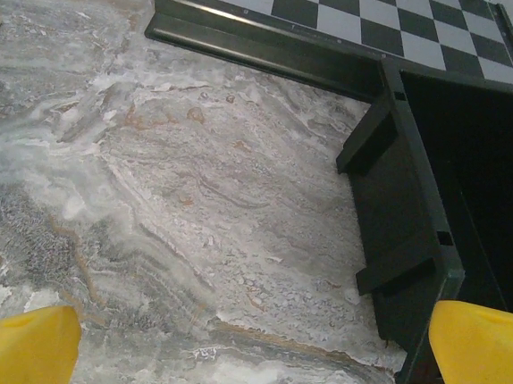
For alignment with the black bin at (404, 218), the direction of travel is right.
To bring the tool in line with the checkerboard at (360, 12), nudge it right.
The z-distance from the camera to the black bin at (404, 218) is 19 centimeters.
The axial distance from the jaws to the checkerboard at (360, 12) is 29 centimeters.
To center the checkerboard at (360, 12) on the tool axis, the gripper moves 10 centimeters to the right and 8 centimeters up.
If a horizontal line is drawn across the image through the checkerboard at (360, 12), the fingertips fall below it.
